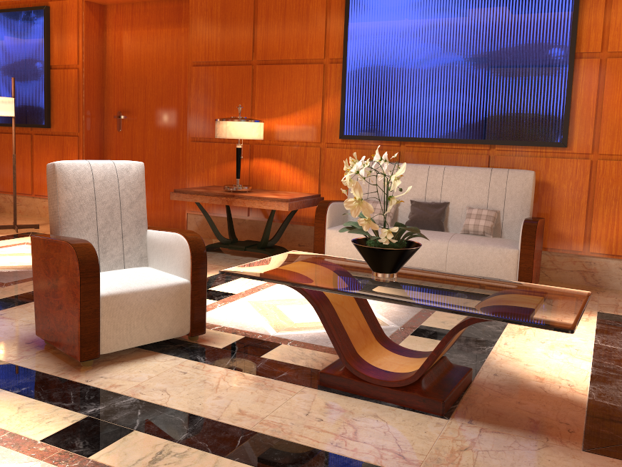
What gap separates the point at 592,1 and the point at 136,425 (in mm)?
4633

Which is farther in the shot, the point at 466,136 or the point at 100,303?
the point at 466,136

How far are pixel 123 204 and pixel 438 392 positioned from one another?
6.37 feet

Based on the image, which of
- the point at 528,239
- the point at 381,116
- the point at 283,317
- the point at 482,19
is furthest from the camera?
the point at 381,116

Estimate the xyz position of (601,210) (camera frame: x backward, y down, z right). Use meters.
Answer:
(-5.16, -0.19, 2.34)

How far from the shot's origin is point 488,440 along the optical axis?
2.49 metres

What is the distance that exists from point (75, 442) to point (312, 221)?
13.6ft

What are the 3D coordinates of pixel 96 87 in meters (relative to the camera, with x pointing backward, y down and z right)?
(-7.58, -1.77, -2.62)

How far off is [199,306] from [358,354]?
962 millimetres

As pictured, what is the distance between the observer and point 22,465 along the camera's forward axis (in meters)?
2.14

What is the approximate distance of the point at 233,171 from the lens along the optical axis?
21.7 feet

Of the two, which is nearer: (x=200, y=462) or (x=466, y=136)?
(x=200, y=462)

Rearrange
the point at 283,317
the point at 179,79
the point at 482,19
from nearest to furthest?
the point at 283,317 < the point at 482,19 < the point at 179,79

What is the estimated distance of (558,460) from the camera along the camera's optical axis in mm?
2361

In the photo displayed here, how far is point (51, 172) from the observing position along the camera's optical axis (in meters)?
3.28

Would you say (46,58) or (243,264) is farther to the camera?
(46,58)

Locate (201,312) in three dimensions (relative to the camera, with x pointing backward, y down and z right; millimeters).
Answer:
(-3451, 431, -600)

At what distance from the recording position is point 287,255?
3453mm

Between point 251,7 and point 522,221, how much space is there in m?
3.37

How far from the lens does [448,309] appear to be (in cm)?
249

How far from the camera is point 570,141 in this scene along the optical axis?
17.1 ft

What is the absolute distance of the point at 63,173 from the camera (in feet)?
10.7

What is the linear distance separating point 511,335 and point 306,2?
377 cm
